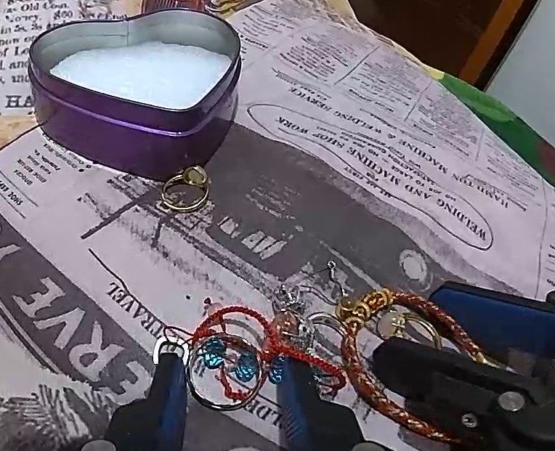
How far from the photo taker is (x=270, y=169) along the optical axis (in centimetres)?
18.7

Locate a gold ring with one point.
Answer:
[186,190]

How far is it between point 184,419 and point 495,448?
0.252 ft

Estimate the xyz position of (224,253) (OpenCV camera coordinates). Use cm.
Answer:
(-1.8, 0.9, 15.3)

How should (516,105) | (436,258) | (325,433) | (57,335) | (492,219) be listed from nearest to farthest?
(325,433) → (57,335) → (436,258) → (492,219) → (516,105)

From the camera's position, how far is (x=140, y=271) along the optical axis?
0.141 metres

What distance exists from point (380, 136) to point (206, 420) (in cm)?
16.2

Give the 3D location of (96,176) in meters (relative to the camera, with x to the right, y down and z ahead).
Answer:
(-0.072, -0.021, 0.169)

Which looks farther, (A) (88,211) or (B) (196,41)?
(B) (196,41)

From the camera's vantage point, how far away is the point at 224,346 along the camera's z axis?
5.04 inches

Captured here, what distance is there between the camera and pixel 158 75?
0.607 feet

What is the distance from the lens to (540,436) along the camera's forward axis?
0.079 meters

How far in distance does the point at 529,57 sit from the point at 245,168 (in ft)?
3.758

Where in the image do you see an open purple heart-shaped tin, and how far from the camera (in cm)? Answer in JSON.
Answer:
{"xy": [137, 131], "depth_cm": 15.9}

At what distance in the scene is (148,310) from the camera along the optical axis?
0.131 metres

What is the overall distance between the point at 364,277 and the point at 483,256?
61mm

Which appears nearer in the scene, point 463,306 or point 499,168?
point 463,306

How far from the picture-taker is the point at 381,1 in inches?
76.25

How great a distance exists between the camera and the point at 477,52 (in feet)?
3.540
